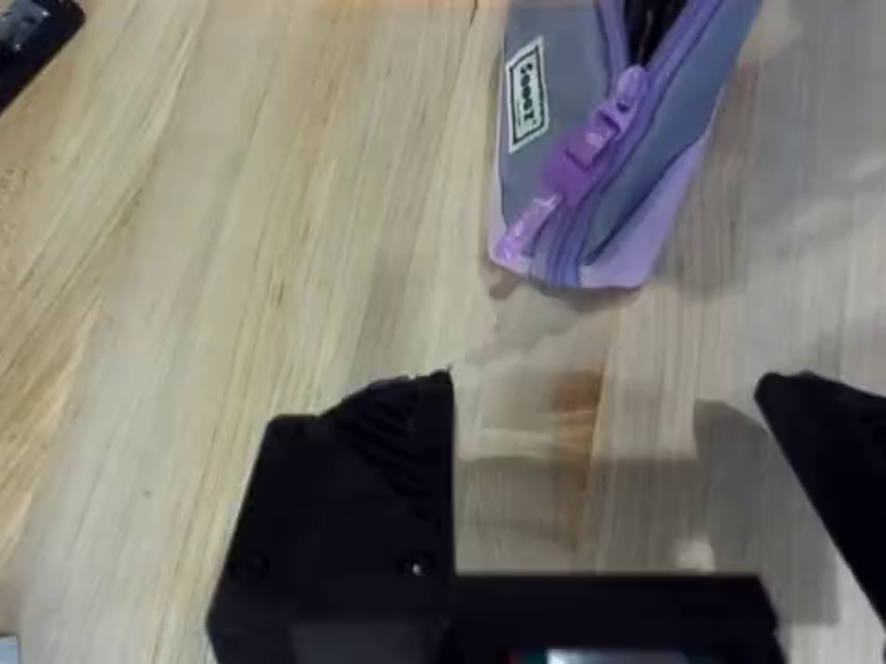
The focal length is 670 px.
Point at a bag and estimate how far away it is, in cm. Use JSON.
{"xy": [617, 63], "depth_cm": 21.4}
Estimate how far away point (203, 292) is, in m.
0.305
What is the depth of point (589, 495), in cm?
26.8
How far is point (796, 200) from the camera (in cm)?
29.1
